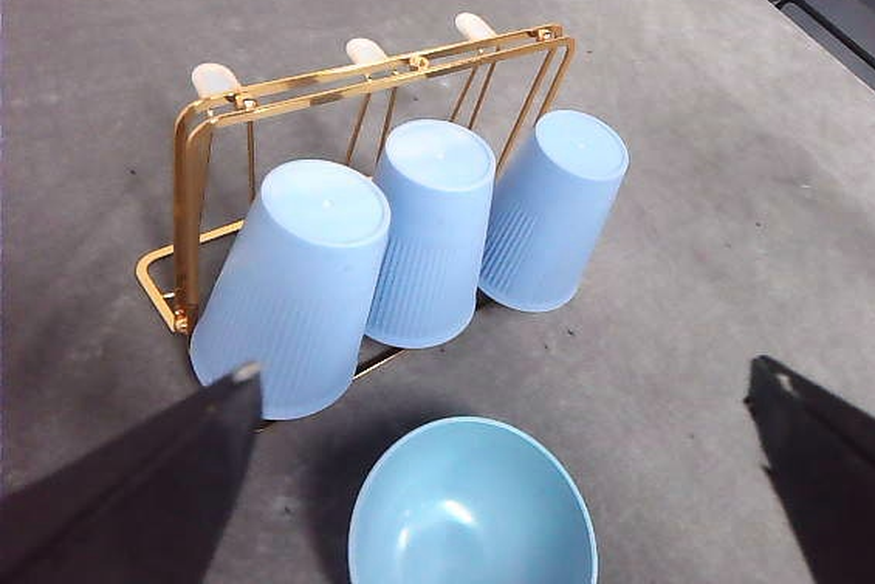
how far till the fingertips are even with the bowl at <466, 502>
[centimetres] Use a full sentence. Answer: The forward distance from the fingertips along the gripper's axis to the bowl at <466, 502> is 19.7 cm.
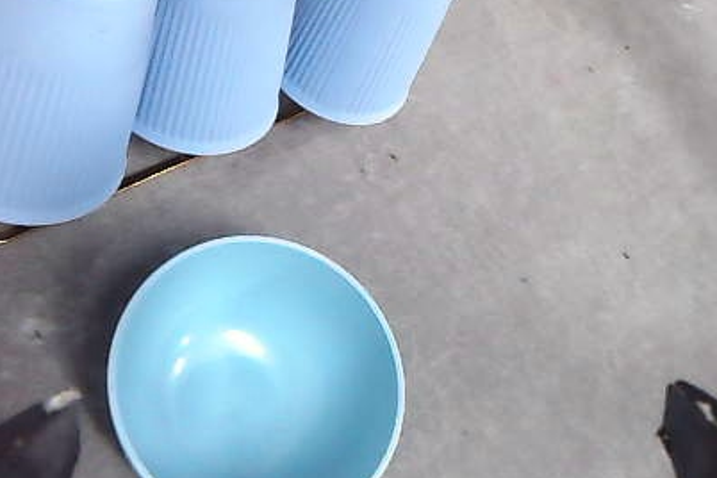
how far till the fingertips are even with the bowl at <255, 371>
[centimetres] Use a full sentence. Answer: The forward distance from the fingertips along the gripper's axis to the bowl at <255, 371> is 21.6 cm.
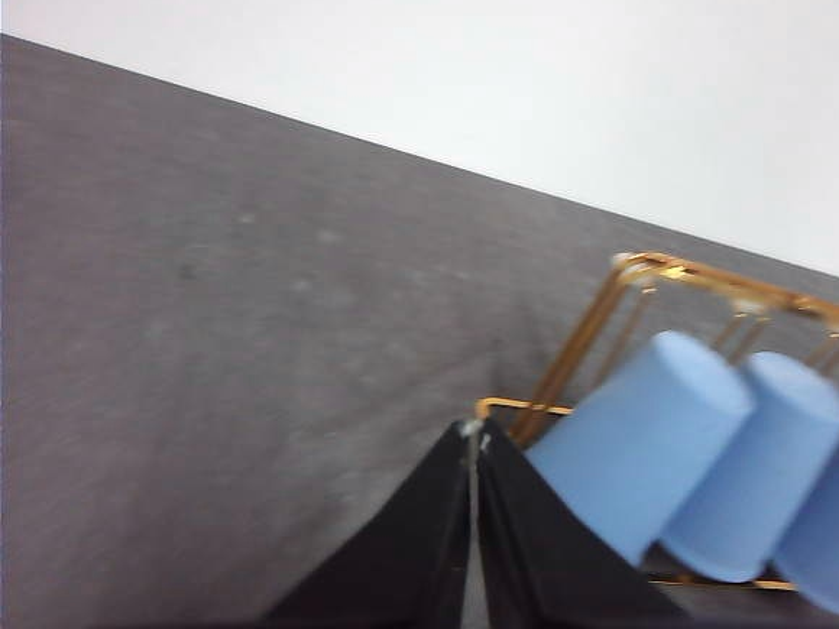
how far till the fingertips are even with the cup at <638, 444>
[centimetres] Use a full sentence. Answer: The forward distance from the fingertips along the gripper's axis to the cup at <638, 444> is 16.8 cm.
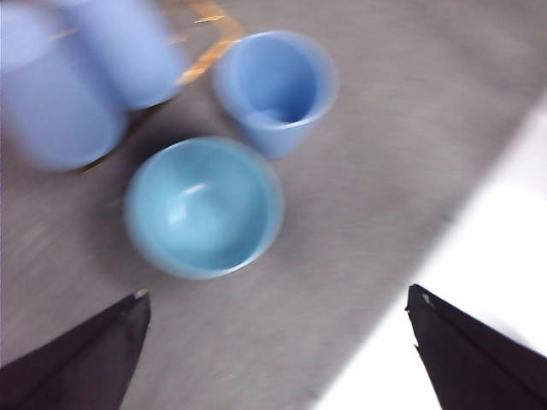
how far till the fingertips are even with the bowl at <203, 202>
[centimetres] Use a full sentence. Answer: The forward distance from the fingertips along the gripper's axis to the bowl at <203, 202> is 24.7 cm.
